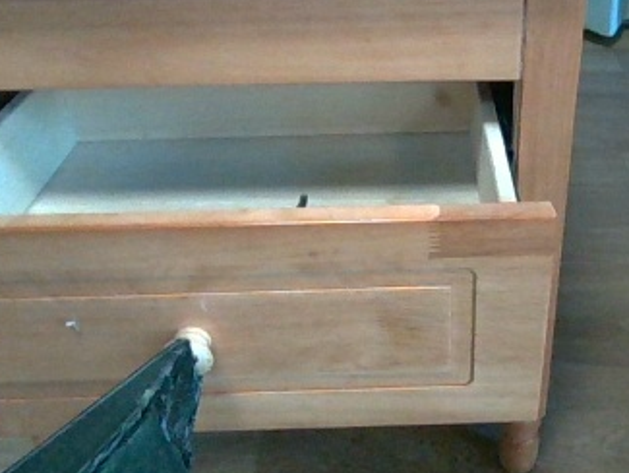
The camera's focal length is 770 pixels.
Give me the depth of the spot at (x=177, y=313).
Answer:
41.1 cm
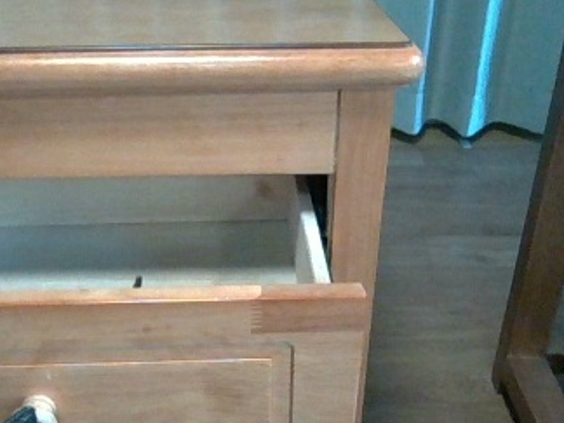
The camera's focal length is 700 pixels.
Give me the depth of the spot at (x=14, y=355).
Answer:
37.1 cm
